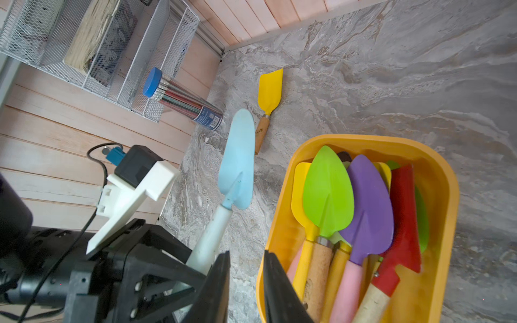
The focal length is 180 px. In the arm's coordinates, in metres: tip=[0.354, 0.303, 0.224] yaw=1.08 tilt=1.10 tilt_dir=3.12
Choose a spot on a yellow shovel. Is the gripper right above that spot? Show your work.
Yellow shovel: pixel (269, 89)
Going straight down, the gripper lands at: (347, 257)
Gap right in the image ≈ -0.099 m
Gap up in the image ≈ 0.320 m
Image right, in the arm's axes = (cos(yaw), sin(yaw)) = (cos(1.08), sin(1.08)) = (0.471, 0.882)
Image up, in the arm's axes = (-sin(yaw), cos(yaw)) = (-0.882, 0.471)
Move = gap right · image right + gap up · image up = -0.099 · (0.471, 0.882) + 0.320 · (-0.882, 0.471) = (-0.329, 0.063) m
New position = tip + move = (0.354, 0.303) + (-0.329, 0.063) = (0.025, 0.366) m
Length of the move = √((-0.329)² + 0.063²) = 0.335 m
Lined up (within 0.02 m)? 0.335 ≥ 0.02, so no
